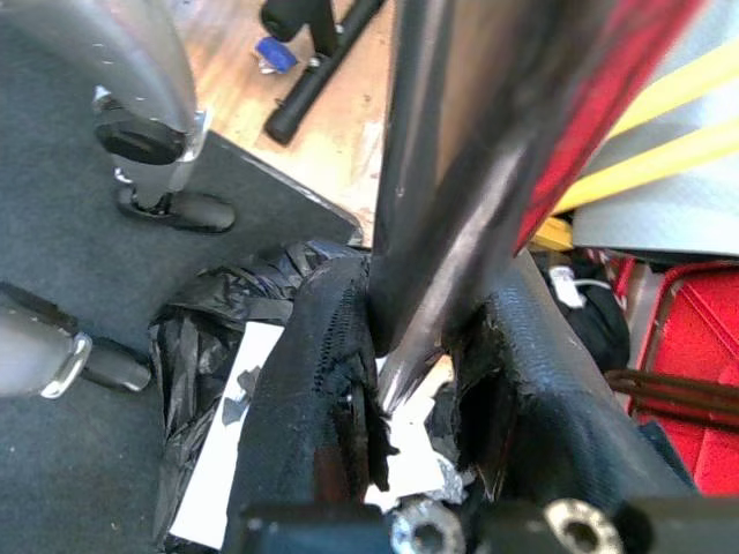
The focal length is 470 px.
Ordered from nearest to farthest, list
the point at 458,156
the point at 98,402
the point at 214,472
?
the point at 458,156, the point at 214,472, the point at 98,402

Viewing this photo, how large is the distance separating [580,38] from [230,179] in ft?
2.663

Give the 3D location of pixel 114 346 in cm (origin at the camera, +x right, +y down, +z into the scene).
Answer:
(-36.5, 10.7, 66.4)

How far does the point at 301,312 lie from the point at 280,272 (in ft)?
1.940

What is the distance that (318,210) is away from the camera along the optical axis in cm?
84.1

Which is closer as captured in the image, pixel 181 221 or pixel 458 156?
pixel 458 156

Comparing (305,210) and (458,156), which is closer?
(458,156)

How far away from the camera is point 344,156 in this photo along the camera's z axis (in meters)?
0.859

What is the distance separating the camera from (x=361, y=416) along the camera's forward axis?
0.210 ft

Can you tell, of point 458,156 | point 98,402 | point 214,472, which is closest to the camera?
point 458,156

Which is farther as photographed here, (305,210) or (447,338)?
(305,210)

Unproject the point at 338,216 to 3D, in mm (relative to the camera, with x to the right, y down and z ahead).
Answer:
(-59, -99, 848)

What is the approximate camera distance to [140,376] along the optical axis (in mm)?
664

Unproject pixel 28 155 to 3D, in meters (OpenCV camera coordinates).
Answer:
(-0.529, -0.179, 0.719)

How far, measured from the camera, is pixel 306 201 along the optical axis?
2.745ft

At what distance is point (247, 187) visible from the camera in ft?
2.656

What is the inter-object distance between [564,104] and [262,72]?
2.866 ft

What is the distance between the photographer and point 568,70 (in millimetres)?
47

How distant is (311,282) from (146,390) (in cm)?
71.7

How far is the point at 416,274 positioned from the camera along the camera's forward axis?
0.065 m

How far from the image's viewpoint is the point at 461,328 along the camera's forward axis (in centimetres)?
7.4

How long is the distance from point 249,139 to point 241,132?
0.017 metres

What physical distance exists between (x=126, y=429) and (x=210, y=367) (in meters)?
0.203
